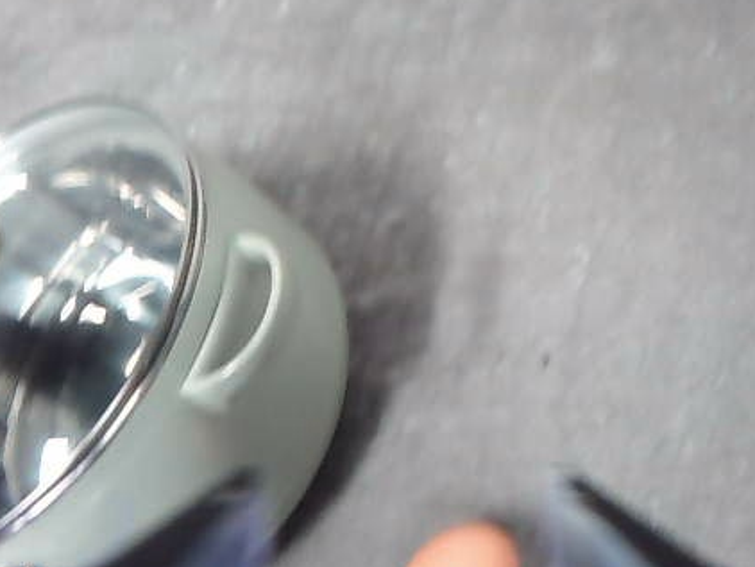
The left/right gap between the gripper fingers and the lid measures 8.3 inches to the left.
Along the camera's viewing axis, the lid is 17.5 inches out.
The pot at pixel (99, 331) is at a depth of 18.3 inches.
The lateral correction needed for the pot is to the left.
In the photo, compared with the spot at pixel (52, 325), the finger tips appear lower.
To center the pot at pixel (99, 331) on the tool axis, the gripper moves 6.9 inches to the left and 3.8 inches down.
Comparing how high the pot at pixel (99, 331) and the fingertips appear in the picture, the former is higher.
